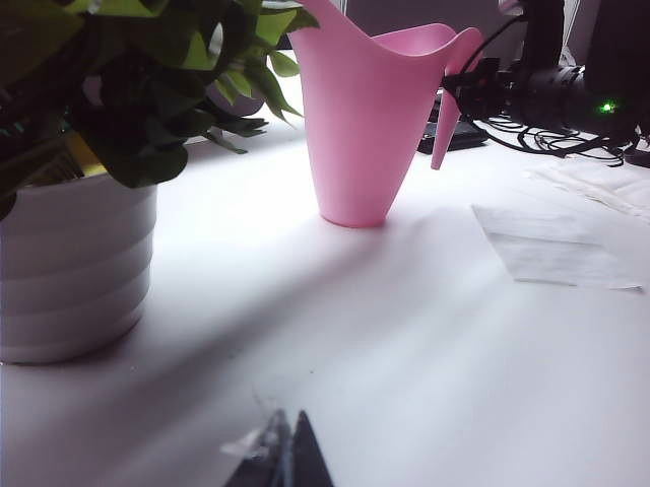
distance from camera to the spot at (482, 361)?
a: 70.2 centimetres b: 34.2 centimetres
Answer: b: 34.2 centimetres
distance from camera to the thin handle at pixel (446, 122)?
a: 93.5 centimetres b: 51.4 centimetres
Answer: b: 51.4 centimetres
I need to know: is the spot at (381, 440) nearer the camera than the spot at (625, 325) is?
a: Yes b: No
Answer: a: Yes
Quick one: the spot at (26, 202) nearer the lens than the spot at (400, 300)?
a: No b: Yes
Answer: b: Yes
